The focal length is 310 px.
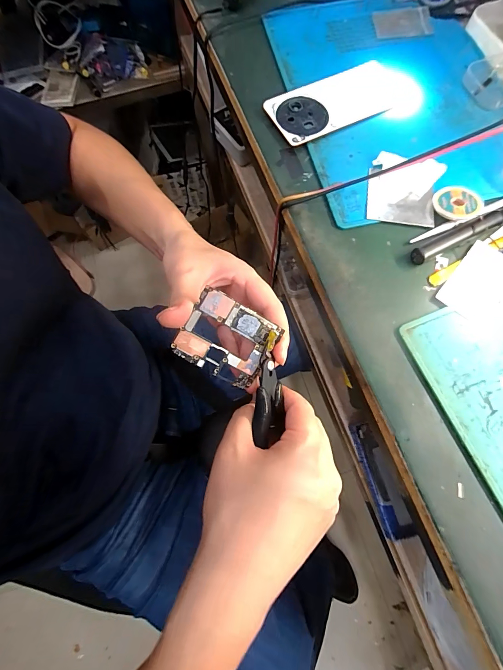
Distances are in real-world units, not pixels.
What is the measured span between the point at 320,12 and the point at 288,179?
0.948ft

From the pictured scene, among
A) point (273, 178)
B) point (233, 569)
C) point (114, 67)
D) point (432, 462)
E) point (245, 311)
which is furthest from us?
point (114, 67)

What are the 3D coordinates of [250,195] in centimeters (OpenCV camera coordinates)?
(-0.1, -23.4, 52.3)

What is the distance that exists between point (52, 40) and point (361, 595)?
1.591 m

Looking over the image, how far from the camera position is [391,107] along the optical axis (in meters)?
0.360

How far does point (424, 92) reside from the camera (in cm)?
36.7

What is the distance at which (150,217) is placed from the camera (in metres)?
0.300

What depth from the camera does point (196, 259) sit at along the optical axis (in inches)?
10.10

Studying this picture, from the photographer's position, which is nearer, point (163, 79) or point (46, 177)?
point (46, 177)

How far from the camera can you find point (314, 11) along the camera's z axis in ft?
1.397

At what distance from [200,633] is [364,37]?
0.622 m

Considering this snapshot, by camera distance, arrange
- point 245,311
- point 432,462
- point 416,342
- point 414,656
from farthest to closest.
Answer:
point 414,656 → point 416,342 → point 432,462 → point 245,311

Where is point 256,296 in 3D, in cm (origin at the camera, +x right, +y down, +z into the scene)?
(0.4, -3.1, 24.7)

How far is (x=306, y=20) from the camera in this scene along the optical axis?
1.371 feet

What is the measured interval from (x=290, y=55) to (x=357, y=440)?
498 mm

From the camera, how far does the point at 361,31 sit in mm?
414

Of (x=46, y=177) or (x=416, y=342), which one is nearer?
(x=416, y=342)

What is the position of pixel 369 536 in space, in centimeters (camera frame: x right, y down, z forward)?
(32.9, 56.3, 86.8)

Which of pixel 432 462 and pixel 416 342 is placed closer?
pixel 432 462

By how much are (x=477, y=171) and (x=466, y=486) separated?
318 millimetres

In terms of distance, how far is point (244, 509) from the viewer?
17.2 cm

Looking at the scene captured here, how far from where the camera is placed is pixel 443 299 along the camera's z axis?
0.290 m

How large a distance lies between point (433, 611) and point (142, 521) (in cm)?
36.1
